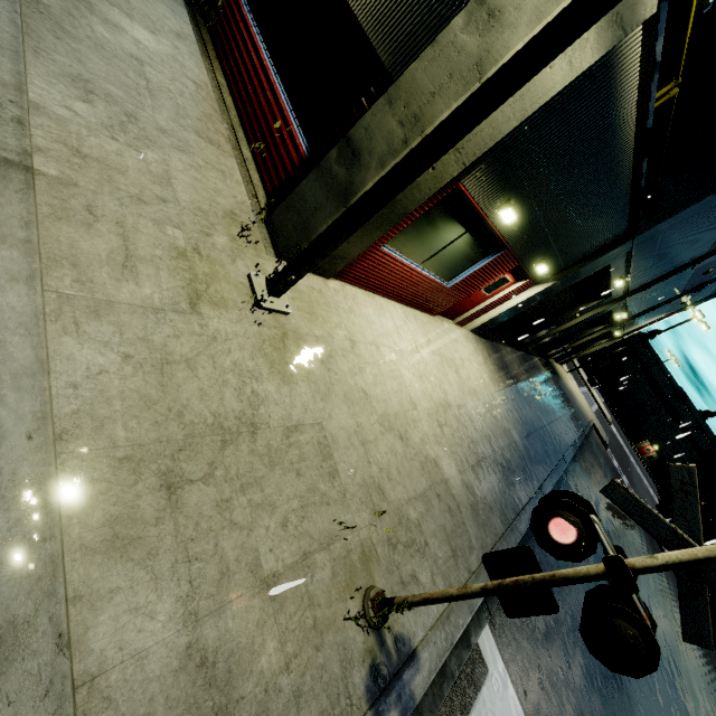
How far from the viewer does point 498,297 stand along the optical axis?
10570 mm

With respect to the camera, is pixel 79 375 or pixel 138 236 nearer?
pixel 79 375

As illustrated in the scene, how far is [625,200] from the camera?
25.6 feet

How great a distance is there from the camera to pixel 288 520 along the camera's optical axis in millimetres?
3273

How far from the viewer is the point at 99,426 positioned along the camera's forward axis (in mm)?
2488

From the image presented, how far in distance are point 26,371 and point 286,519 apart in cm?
225

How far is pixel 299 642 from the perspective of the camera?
2.83 metres

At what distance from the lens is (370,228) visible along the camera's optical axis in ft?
17.3

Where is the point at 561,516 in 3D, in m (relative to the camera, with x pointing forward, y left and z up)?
(2.40, -1.36, -1.06)

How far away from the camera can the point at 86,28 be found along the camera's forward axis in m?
4.42

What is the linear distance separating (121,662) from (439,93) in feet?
18.3

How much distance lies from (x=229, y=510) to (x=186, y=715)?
1.18 metres

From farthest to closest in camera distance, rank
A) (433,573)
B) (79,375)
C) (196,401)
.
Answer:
1. (433,573)
2. (196,401)
3. (79,375)

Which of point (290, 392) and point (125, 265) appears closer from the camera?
point (125, 265)

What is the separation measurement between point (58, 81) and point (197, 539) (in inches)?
186

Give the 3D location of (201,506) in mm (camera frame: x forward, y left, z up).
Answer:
(2760, 1203, -1143)

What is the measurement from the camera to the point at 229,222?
4.76 meters

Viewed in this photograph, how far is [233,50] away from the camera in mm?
6926

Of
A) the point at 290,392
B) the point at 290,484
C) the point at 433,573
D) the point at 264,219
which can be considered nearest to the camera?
the point at 290,484

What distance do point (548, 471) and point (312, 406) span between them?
388 inches

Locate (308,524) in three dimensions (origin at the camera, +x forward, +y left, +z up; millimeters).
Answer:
(3422, 476, -1588)

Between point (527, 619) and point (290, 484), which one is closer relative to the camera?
point (290, 484)

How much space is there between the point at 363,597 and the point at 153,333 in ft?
10.4
